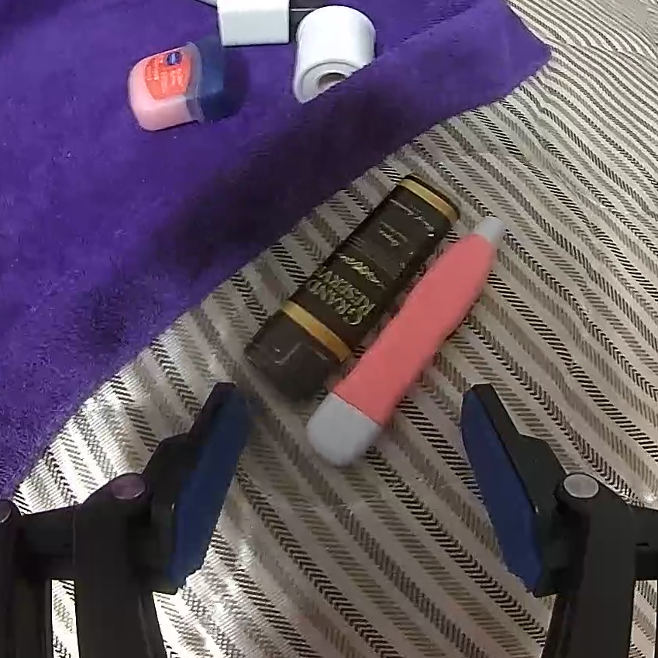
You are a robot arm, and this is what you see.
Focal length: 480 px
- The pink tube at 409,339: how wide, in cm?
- 1.5 cm
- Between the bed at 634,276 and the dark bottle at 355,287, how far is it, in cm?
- 10.2 cm
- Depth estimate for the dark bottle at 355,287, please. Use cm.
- 13.0 cm
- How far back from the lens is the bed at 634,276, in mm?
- 149 mm
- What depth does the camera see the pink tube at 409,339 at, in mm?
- 123 mm
